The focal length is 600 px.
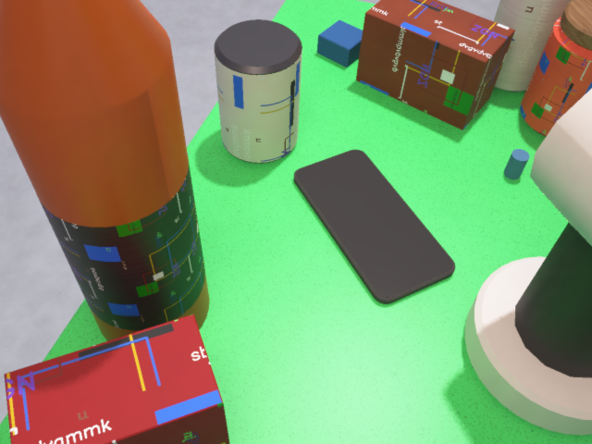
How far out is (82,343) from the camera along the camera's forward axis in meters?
0.439

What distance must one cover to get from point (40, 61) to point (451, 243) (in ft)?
1.204

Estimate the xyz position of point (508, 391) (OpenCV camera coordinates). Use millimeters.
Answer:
(142, 114, 406)

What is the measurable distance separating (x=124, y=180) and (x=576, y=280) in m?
0.256

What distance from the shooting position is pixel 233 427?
40.5 centimetres

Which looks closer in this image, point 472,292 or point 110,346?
point 110,346

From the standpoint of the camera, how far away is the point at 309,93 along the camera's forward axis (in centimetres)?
62.5

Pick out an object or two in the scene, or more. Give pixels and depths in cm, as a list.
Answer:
- phone [374,226]: 50.8 cm
- jar [583,56]: 51.7 cm
- block [340,43]: 64.1 cm
- box [432,56]: 56.3 cm

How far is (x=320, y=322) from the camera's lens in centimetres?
45.8

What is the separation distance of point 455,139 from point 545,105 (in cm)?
8.5

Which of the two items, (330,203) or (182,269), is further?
(330,203)

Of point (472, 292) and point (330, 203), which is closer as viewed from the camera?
point (472, 292)

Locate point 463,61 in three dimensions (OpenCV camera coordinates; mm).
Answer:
(151, -145, 545)

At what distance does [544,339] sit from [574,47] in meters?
0.271

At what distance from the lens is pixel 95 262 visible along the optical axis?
0.340 meters

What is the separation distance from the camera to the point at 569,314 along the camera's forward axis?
0.363m

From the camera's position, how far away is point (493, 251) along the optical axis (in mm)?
506

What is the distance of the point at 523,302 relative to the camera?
16.33 inches
